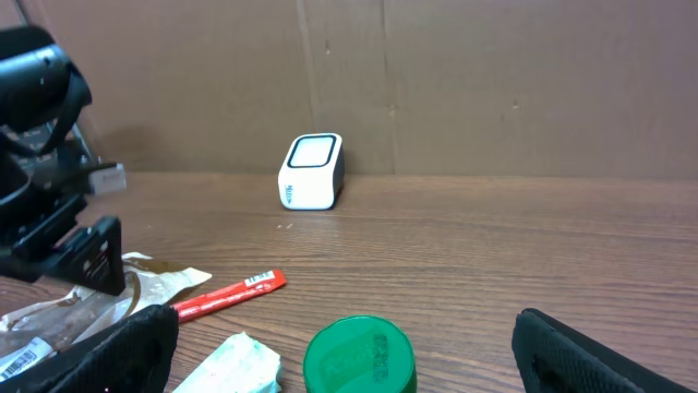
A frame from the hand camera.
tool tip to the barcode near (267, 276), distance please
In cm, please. Approx. 33.8 cm.
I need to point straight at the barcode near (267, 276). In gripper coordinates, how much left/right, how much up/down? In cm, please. Left by 9.3 cm and down by 18.8 cm.
